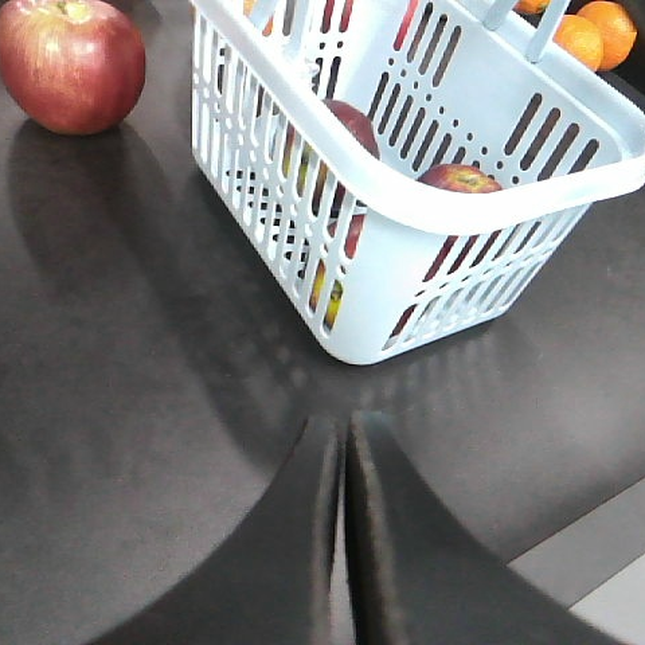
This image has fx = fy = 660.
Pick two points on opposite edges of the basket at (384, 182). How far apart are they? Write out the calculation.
Actual span ≈ 26.3 cm
Edge pixels: (211, 182), (644, 182)
Span in pixels = 644 - 211 = 433 px
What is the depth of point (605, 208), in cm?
58.5
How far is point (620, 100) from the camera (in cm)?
37.7
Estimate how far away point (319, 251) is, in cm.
35.2
